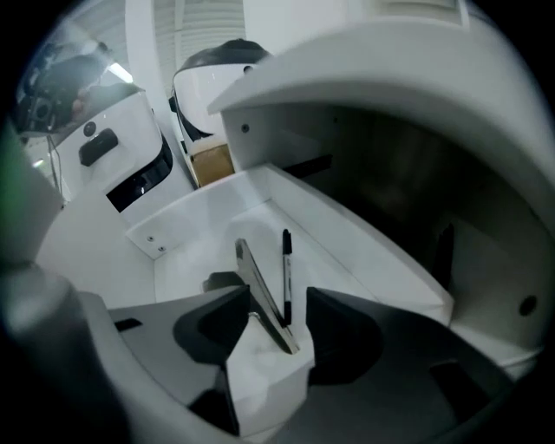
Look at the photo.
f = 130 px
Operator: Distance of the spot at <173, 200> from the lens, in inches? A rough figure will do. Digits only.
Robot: 20
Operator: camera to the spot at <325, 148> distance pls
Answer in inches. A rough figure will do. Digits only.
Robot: 13
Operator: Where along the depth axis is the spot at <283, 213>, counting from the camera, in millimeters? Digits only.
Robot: 250
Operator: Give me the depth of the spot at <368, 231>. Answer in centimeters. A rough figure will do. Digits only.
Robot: 12
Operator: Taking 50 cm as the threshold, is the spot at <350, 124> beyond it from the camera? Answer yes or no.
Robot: No.
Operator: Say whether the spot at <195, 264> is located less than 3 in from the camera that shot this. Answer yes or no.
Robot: No.
